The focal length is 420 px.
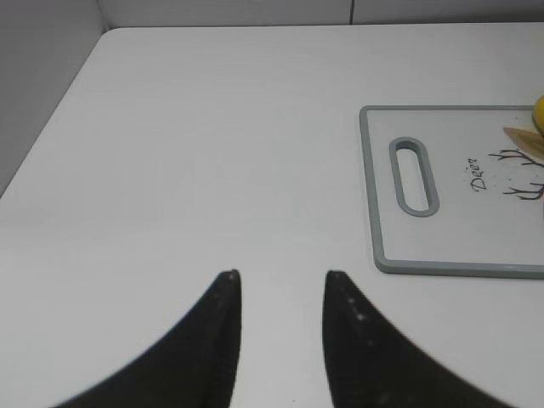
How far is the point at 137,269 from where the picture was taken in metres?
0.386

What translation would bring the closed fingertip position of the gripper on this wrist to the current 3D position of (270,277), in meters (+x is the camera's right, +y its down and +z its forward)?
(-0.005, 0.045, 0.254)

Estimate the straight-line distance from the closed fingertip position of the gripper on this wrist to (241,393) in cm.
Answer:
22.8

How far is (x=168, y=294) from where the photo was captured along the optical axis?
36.8 centimetres

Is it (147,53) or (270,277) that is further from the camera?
(147,53)

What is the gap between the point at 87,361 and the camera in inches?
13.11

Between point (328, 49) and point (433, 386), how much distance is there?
59.2cm

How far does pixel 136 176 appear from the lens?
46.2 centimetres

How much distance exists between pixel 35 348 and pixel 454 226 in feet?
1.242

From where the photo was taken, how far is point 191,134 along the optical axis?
1.649 feet

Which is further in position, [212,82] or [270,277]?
[212,82]

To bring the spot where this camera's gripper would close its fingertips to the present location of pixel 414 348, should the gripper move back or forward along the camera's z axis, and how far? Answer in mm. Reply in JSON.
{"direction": "back", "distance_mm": 40}

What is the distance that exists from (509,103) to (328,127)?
22.2 centimetres

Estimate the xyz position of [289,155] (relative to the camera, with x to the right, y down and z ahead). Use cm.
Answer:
(1.7, -4.0, 47.2)

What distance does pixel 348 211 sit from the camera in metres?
0.418

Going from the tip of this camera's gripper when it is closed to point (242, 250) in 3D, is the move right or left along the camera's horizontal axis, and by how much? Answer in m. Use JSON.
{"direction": "left", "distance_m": 0.032}

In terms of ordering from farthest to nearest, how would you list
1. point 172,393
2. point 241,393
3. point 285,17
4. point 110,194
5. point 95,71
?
1. point 285,17
2. point 95,71
3. point 110,194
4. point 241,393
5. point 172,393

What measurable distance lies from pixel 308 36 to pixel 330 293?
588 millimetres

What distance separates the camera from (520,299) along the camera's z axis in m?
0.352

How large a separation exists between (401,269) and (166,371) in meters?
0.327

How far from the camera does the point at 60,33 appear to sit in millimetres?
556

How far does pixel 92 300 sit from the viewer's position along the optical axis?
1.207 feet

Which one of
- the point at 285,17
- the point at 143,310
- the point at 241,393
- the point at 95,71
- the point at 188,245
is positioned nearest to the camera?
the point at 241,393

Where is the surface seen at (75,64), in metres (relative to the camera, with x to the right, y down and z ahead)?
(-0.279, -0.178, 0.590)

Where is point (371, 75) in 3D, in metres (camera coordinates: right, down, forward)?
(0.131, -0.156, 0.562)

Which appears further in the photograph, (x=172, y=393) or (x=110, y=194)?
(x=110, y=194)

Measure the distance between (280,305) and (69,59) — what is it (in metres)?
0.455
